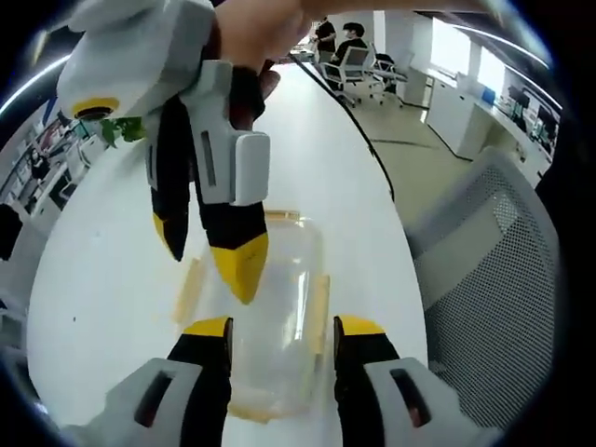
Of point [416, 133] and point [310, 201], the camera is farther from point [416, 133].
The estimated depth of point [401, 95] from the camera is 88.3 inches.
From the viewpoint of this photo, point [142, 185] is 14.4 inches away.
The actual distance between point [310, 201] and point [142, 185] is close to 15.6 inches.
Point [284, 198] is at a depth of 11.7 inches.
